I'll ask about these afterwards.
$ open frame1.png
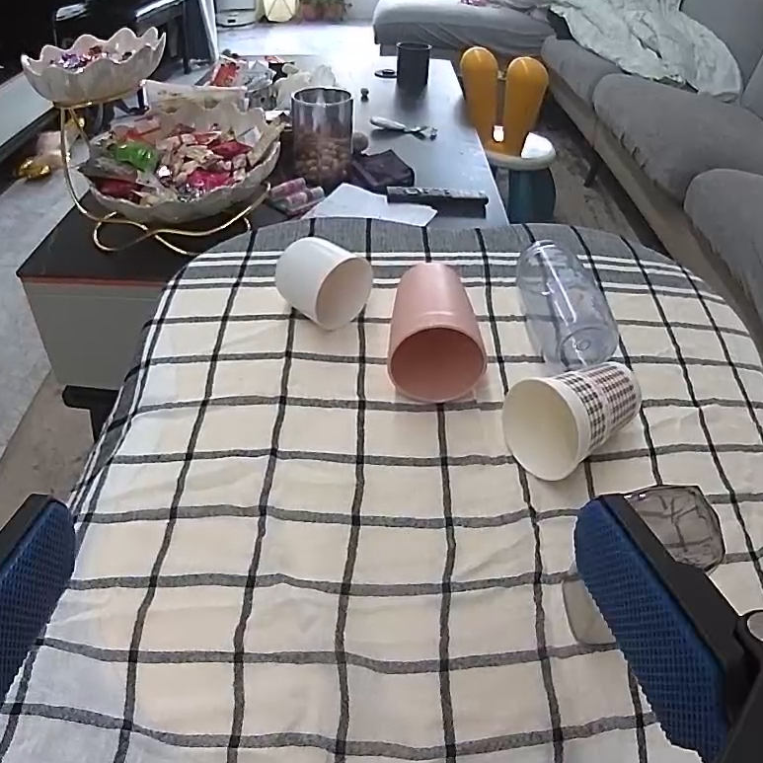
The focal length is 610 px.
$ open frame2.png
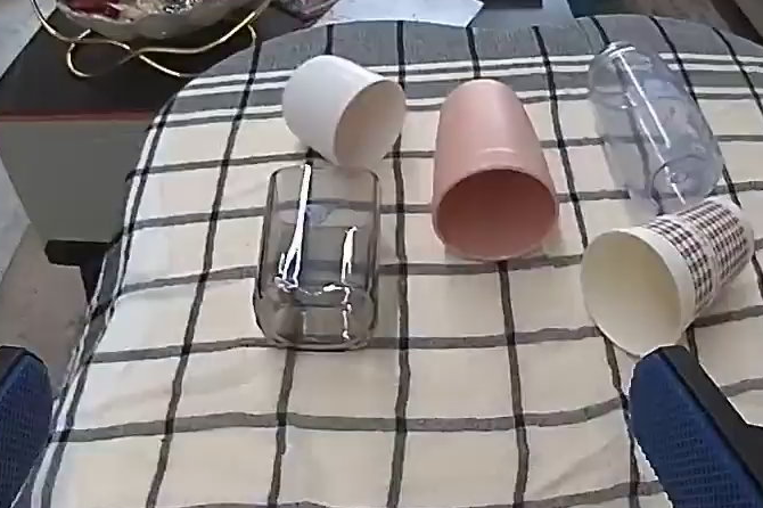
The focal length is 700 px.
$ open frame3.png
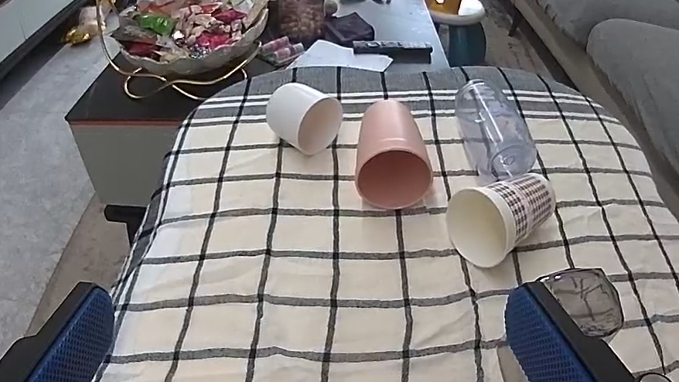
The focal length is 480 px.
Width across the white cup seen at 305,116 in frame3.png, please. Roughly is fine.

About 86 mm, judging by the image.

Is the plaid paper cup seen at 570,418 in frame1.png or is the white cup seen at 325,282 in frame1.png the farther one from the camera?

Looks like the white cup.

